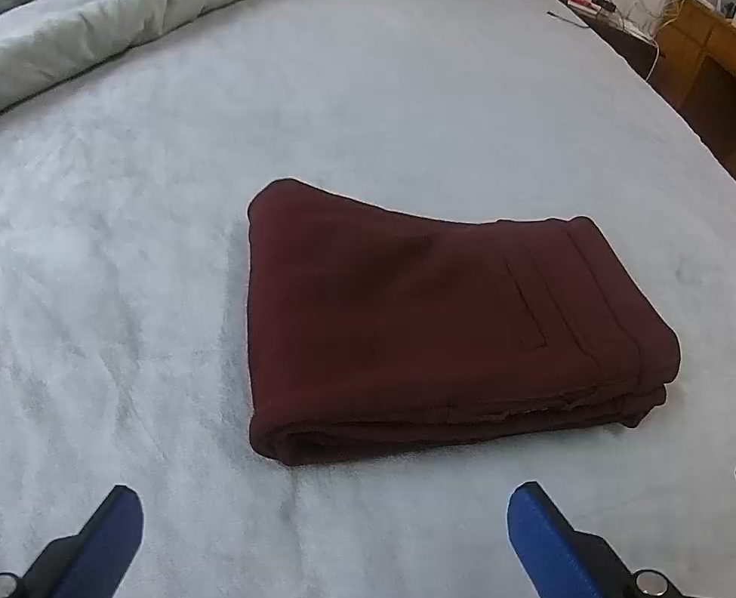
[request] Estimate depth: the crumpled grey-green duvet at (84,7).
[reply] The camera sees the crumpled grey-green duvet at (84,7) at a depth of 52.4 centimeters.
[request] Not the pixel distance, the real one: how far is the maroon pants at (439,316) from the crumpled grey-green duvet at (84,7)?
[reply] Going straight from the maroon pants at (439,316) to the crumpled grey-green duvet at (84,7) covers 71.4 centimeters.
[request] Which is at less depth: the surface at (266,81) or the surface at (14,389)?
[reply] Measured from the camera, the closer of the surface at (266,81) and the surface at (14,389) is the surface at (14,389).
